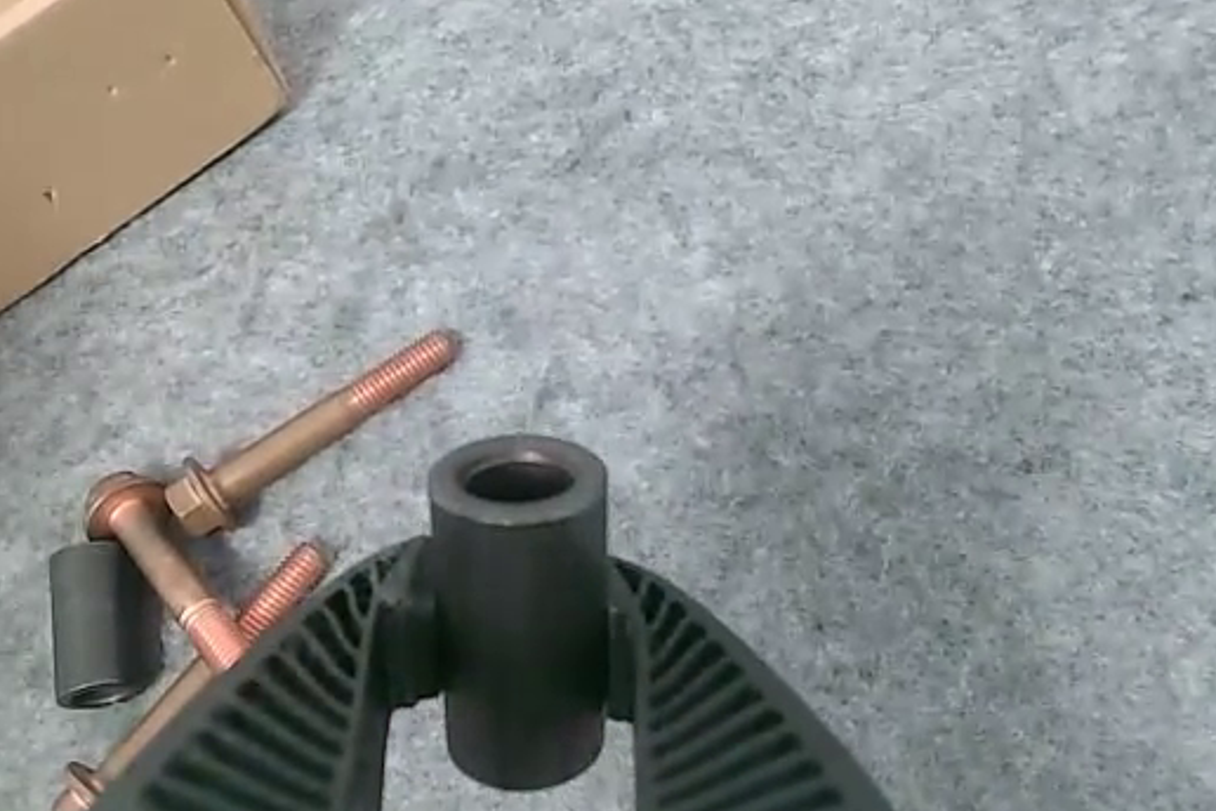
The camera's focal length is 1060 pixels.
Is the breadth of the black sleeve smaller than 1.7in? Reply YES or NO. YES
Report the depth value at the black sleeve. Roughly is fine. 5in
